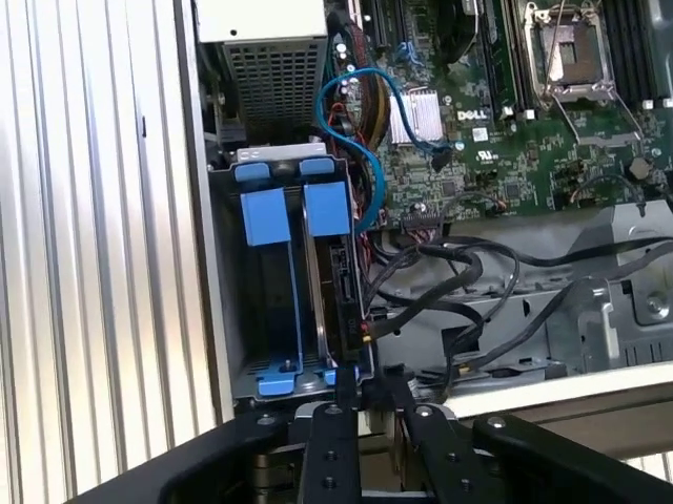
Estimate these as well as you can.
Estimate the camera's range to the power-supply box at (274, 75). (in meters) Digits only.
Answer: 0.236
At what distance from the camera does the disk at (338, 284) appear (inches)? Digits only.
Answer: 8.3
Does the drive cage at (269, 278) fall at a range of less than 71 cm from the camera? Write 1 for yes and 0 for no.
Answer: 1
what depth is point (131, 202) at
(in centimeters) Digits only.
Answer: 34.8
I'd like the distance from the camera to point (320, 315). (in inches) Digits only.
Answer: 8.3
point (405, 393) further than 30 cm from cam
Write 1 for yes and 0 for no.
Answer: 0
